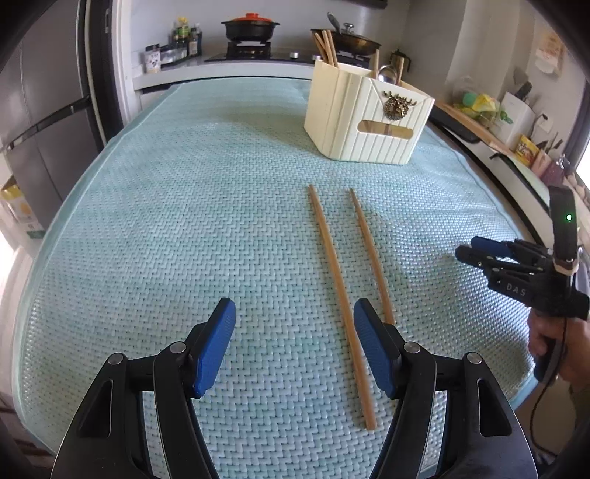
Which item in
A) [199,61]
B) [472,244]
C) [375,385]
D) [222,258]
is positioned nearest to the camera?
[375,385]

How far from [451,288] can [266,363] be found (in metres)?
0.19

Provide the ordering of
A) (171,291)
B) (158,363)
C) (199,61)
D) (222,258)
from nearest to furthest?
(158,363), (171,291), (222,258), (199,61)

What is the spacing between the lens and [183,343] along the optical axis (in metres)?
0.08

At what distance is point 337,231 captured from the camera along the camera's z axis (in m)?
0.21

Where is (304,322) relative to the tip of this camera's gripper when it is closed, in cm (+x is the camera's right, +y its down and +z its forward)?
(0.8, 2.0, 2.3)

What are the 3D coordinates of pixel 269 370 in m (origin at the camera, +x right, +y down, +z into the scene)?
(-0.015, 0.081, 0.130)

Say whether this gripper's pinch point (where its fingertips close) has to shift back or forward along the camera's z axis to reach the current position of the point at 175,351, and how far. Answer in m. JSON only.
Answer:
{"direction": "back", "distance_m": 0.060}

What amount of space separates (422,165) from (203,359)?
41.2 centimetres

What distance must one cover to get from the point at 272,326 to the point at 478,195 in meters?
0.44

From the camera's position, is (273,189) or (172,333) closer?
(172,333)

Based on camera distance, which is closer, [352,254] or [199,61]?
[352,254]

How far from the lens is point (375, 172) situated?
0.929 ft

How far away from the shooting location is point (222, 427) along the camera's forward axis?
0.10 m

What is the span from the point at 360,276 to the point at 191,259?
141 mm

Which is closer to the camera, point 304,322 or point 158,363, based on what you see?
point 158,363

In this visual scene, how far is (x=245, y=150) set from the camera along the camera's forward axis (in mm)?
289

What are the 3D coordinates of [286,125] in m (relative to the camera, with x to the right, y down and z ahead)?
(-0.011, -0.205, 0.355)

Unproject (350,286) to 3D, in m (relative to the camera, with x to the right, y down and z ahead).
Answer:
(0.047, 0.034, 0.178)

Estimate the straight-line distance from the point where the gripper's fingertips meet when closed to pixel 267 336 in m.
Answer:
0.04

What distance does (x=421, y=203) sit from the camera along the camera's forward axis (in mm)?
269

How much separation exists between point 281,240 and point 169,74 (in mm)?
759

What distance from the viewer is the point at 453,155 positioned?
16.23 inches

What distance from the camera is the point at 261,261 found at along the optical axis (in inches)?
7.20

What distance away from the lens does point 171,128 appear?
323 mm

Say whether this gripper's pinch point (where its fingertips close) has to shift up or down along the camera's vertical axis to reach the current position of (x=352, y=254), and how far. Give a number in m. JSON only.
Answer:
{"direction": "up", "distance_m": 0.026}

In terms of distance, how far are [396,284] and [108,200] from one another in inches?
12.79
